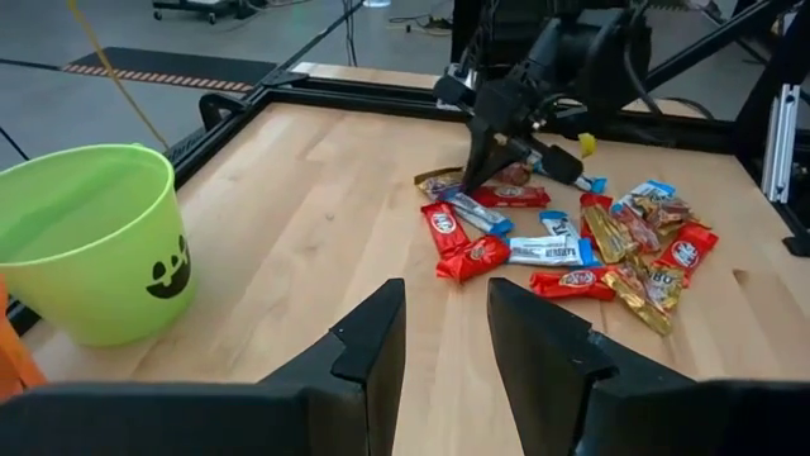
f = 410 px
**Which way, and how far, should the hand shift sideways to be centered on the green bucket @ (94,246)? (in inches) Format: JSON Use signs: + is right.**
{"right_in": -8.5}

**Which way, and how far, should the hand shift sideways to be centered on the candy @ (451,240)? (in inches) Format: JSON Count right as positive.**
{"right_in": 1.3}

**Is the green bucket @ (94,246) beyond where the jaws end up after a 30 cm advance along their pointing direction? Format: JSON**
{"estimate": false}

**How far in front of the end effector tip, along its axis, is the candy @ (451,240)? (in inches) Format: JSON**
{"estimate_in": 11.9}

